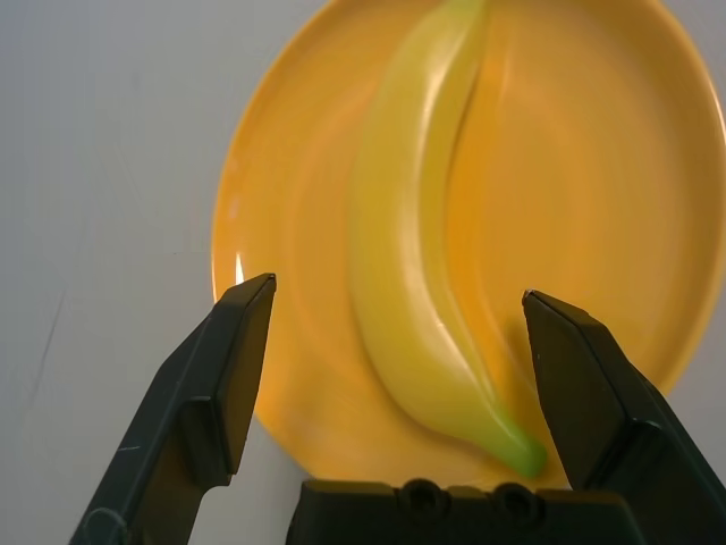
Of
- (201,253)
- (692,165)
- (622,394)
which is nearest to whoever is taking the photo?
(622,394)

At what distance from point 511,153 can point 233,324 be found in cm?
10.1

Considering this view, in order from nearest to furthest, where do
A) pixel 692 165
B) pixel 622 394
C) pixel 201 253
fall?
pixel 622 394 → pixel 692 165 → pixel 201 253

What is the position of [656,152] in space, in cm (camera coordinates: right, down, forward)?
(8.0, -3.3, 12.0)

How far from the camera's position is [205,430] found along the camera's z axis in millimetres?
80

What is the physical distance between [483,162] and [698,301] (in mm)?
71

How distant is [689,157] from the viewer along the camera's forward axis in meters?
0.114

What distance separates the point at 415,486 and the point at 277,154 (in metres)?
0.159

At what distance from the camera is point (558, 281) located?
5.30 inches

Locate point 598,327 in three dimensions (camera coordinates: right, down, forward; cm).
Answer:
(5.1, 1.1, 9.6)

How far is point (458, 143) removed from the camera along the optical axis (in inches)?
5.78

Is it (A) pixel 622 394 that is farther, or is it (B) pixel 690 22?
(B) pixel 690 22

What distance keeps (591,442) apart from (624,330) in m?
0.049

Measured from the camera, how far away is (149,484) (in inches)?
2.56

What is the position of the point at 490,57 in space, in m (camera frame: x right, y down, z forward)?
(0.042, -0.071, 0.144)

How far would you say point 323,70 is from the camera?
177mm

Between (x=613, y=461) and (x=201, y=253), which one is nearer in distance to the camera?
(x=613, y=461)

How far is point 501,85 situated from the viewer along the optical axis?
14.4 cm

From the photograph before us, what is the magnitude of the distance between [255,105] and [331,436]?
0.448 feet

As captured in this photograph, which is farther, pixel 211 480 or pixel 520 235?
pixel 520 235

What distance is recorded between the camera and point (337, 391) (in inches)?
6.75

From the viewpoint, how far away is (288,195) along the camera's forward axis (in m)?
0.189

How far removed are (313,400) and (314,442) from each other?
0.016m
